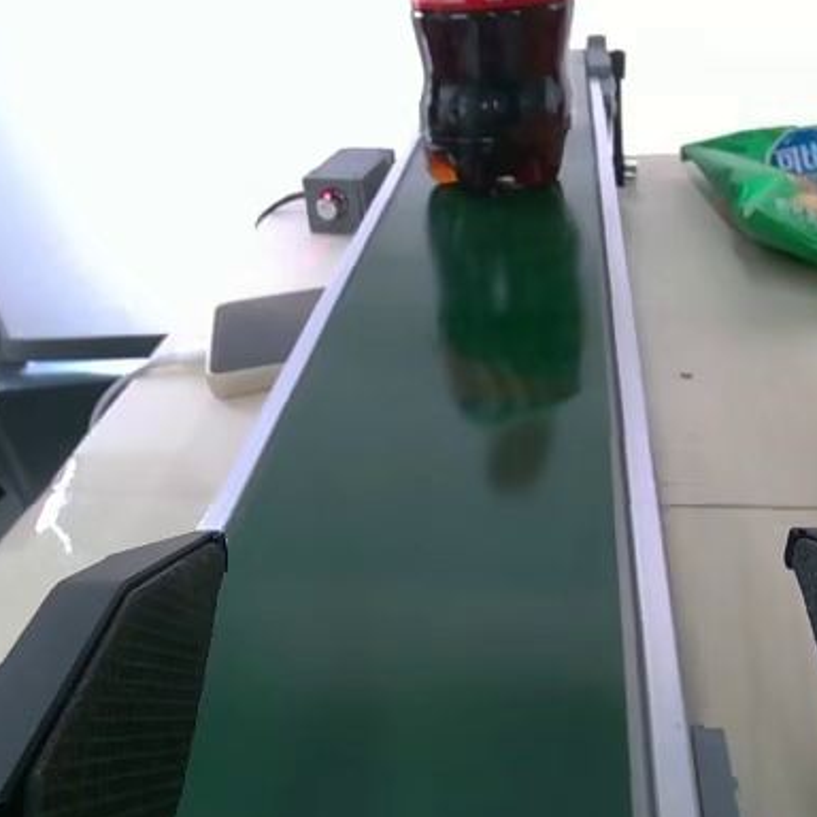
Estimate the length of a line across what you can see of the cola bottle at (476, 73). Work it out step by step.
Physical size ~ 5.7 cm
Opposite edges: (424, 73), (564, 73)
Size in the image = 564 - 424 = 140 px
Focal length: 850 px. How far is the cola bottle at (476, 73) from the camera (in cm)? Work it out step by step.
Distance = focal length * physical size / size in the image = 850 * 5.7 / 140 = 34.6 cm
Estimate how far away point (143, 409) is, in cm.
38.3
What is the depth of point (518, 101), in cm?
33.5
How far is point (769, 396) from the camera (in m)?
0.333
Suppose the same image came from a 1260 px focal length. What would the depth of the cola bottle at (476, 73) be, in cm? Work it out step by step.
Distance = focal length * physical size / size in the image = 1260 * 5.7 / 140 = 51.3 cm
